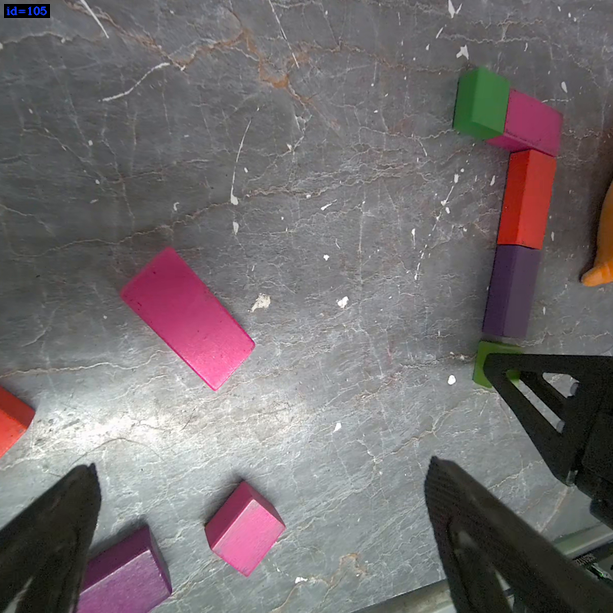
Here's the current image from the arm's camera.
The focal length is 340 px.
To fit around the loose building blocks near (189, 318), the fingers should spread 1 in.
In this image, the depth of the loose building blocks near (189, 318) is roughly 6 in.
